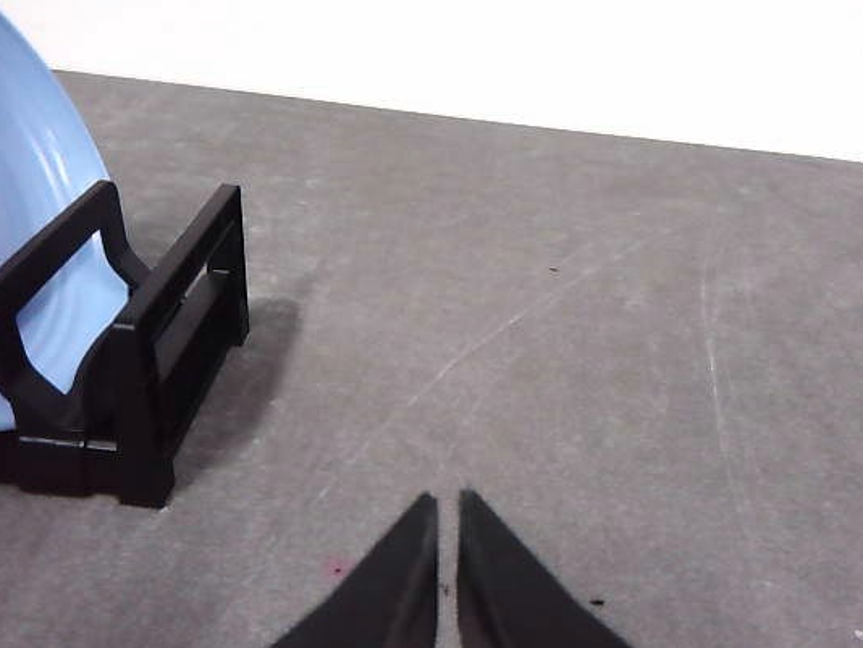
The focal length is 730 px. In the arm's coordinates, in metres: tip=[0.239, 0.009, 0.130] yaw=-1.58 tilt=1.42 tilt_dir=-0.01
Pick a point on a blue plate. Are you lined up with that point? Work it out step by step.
Blue plate: pixel (7, 151)
Where the gripper would land if it went straight down: below the image
Error right in the image ~ -0.197 m
Error up in the image ~ 0.236 m
Image right, in the arm's axes = (cos(yaw), sin(yaw)) = (cos(-1.58), sin(-1.58)) = (-0.009, -1.000)
Image up, in the arm's axes = (-sin(yaw), cos(yaw)) = (1.000, -0.009)
Move = error right * image right + error up * image up = -0.197 * (-0.009, -1.000) + 0.236 * (1.000, -0.009) = (0.238, 0.195) m
Goal = tip + move = (0.239, 0.009) + (0.238, 0.195) = (0.477, 0.204) m
Length of the move = sqrt(0.238**2 + 0.195**2) = 0.308 m
Lined up (within 0.02 m)? 0.308 >= 0.02, so no
